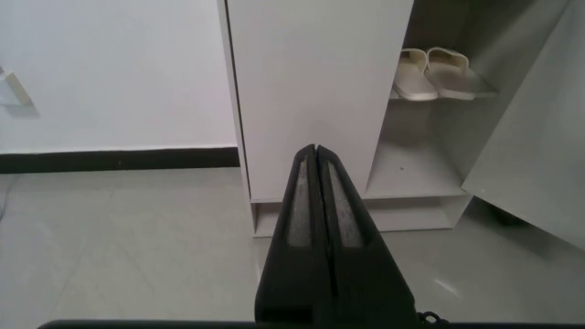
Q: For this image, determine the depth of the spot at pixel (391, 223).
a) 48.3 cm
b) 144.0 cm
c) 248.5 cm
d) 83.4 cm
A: d
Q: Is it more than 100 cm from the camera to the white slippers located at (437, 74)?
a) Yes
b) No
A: b
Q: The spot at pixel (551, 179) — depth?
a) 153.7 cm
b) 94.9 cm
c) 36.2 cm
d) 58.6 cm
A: d
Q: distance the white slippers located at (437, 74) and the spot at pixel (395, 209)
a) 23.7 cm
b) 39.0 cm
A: b
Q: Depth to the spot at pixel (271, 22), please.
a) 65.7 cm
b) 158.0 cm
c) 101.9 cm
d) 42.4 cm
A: d
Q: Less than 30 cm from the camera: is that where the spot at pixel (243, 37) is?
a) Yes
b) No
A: b
